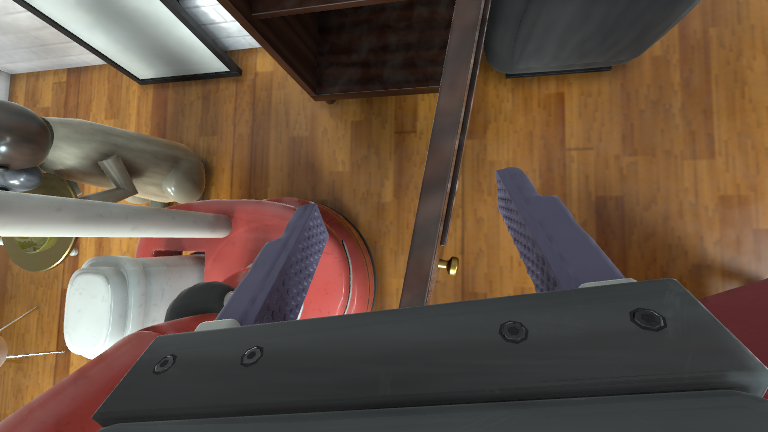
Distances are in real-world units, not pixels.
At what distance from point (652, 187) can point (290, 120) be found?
1014mm

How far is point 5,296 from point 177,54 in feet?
3.70

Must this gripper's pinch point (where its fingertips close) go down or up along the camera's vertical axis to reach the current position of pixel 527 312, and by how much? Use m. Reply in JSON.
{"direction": "down", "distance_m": 0.023}

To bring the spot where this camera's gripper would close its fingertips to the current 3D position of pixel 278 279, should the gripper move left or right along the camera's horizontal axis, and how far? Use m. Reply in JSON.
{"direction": "left", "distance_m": 0.046}

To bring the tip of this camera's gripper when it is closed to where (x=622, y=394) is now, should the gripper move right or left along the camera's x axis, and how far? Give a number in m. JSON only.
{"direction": "right", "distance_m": 0.023}

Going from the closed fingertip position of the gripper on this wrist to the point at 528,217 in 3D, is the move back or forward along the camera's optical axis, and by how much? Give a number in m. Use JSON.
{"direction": "back", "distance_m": 0.048}

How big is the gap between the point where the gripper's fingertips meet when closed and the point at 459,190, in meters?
0.78

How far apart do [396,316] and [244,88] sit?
3.863 ft

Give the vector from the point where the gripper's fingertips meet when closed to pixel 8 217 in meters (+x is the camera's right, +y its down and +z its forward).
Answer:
(-0.421, 0.007, 0.201)

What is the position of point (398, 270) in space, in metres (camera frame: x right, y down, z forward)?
(0.041, 0.155, 0.916)

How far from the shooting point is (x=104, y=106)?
1166mm

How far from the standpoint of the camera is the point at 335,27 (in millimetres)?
908

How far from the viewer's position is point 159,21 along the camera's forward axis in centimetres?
85.6

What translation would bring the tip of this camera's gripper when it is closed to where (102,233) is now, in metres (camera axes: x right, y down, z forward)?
(-0.411, 0.030, 0.306)

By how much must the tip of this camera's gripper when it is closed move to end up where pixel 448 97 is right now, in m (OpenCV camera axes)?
(0.034, -0.076, 0.069)

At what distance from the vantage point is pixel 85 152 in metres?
0.72

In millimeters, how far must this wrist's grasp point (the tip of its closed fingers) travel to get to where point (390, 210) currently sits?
780

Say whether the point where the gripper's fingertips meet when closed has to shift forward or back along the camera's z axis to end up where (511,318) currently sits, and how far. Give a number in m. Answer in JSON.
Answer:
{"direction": "back", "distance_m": 0.094}

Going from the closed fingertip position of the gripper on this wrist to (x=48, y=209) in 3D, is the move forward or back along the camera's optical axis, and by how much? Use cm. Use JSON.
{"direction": "forward", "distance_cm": 23.6}

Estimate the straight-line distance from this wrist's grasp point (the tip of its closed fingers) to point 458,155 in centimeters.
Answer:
14.8
